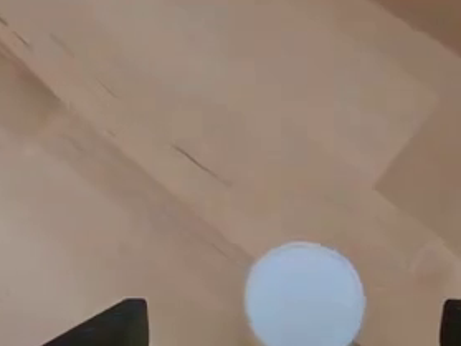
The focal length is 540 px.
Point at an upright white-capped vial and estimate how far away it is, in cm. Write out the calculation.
Location: (304, 302)
Edges: (245, 302), (365, 302)
Apparent span = 365 - 245 = 120 px
Physical span ~ 2.5 cm
Distance = focal length * physical span / apparent span = 540 * 2.5 / 120 = 11.2 cm
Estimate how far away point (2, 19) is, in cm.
20.4
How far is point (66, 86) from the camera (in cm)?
19.6
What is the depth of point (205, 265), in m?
0.18
